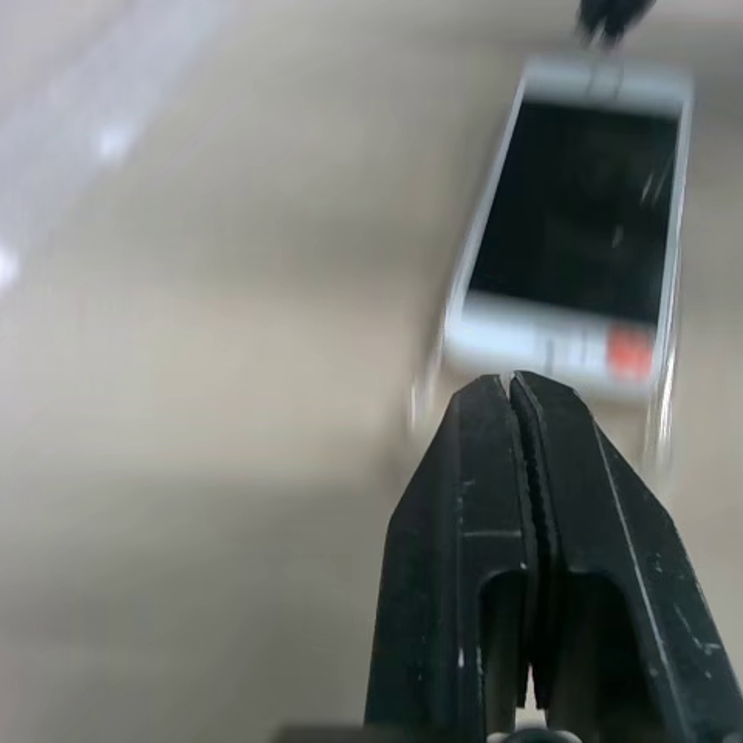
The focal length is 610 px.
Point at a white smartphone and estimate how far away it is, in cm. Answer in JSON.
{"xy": [565, 277], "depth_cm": 16.0}
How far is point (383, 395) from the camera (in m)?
0.149
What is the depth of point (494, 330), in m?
0.152
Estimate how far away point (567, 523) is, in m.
0.062
